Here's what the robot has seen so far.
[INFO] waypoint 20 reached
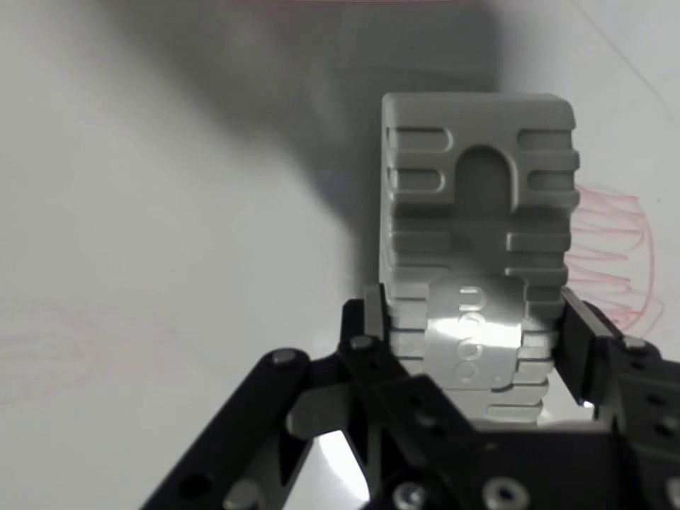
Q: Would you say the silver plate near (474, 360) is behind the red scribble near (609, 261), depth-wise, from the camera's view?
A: no
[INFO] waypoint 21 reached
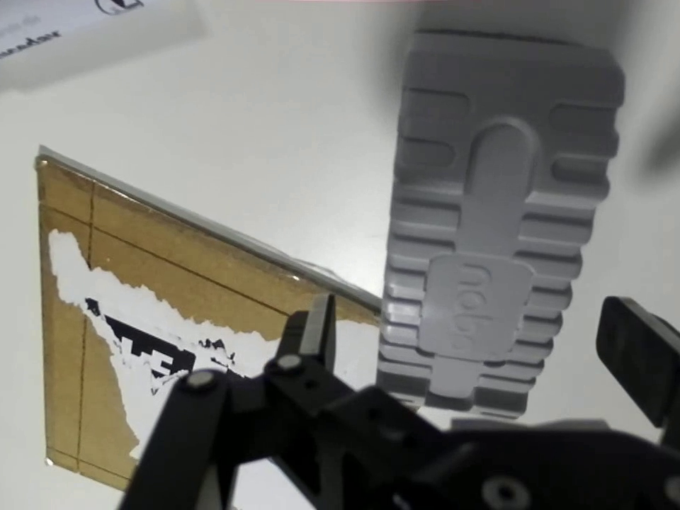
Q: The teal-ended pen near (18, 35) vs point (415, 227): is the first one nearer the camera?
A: no
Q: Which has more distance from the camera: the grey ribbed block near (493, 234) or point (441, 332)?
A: Probably point (441, 332).
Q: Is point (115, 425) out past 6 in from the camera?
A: yes
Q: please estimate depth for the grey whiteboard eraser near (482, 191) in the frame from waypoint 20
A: I'd estimate 5.5 in.
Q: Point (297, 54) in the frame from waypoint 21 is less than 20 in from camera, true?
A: yes
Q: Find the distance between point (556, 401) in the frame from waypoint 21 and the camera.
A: Its depth is about 9.2 in.
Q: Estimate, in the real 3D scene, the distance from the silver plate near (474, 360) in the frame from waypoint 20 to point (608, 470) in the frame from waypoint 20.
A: Looks like 2.8 in.
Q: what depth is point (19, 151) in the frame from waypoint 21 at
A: Somewhere near 8.8 in.
